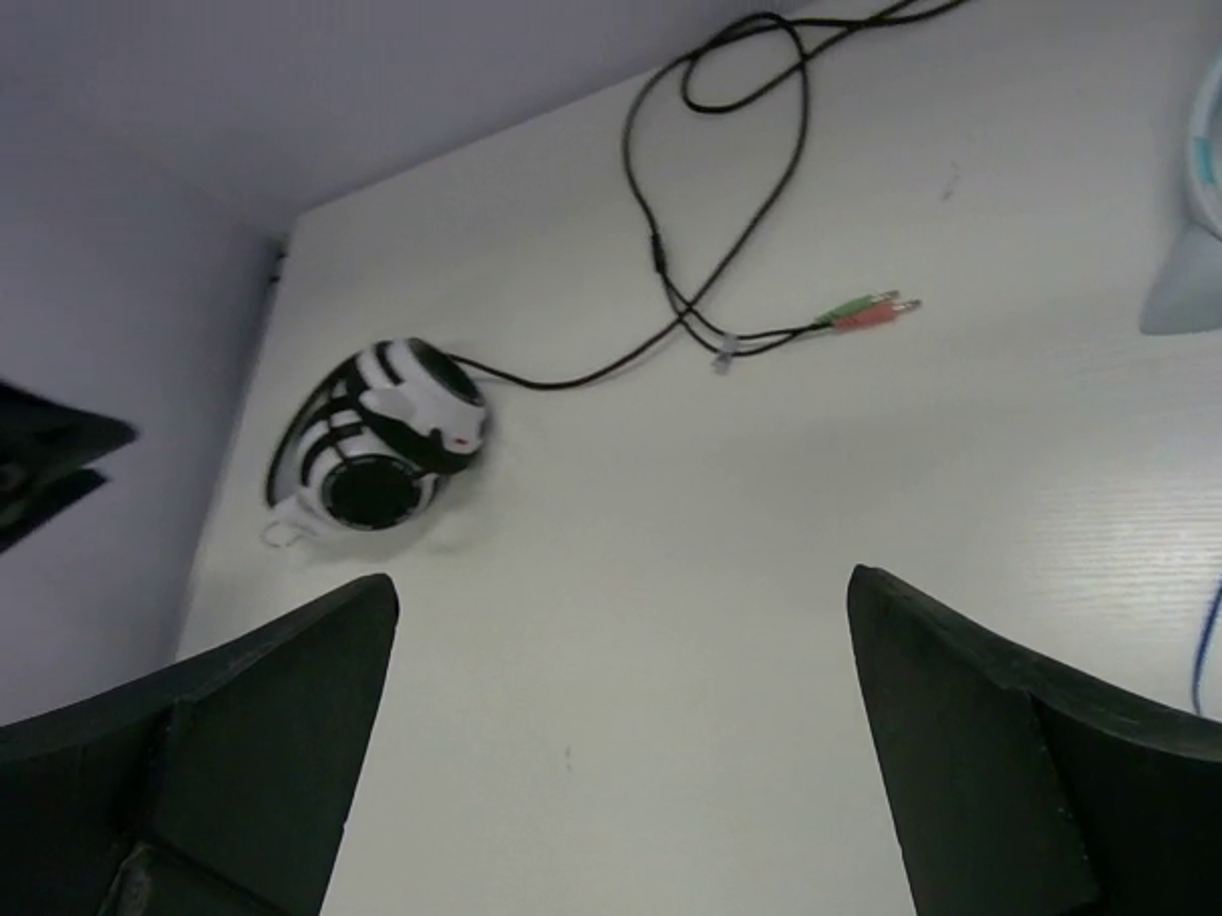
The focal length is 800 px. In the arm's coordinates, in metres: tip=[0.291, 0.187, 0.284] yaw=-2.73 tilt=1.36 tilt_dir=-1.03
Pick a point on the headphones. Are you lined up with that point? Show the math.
Headphones: at (383, 433)
Where the gripper would land if lowered vertically: (943, 753)
Error right in the image ≈ -0.288 m
Error up in the image ≈ 0.204 m
Image right, in the arm's axes = (cos(yaw), sin(yaw)) = (cos(-2.73), sin(-2.73)) = (-0.916, -0.400)
Image up, in the arm's axes = (-sin(yaw), cos(yaw)) = (0.400, -0.916)
Move = error right × image right + error up × image up = -0.288 × (-0.916, -0.400) + 0.204 × (0.400, -0.916) = (0.345, -0.072) m
Goal = tip + move = (0.291, 0.187) + (0.345, -0.072) = (0.636, 0.115) m
Distance to move = √(0.345² + (-0.072)²) = 0.352 m
Lined up (within 0.02 m)? 0.352 ≥ 0.02, so no
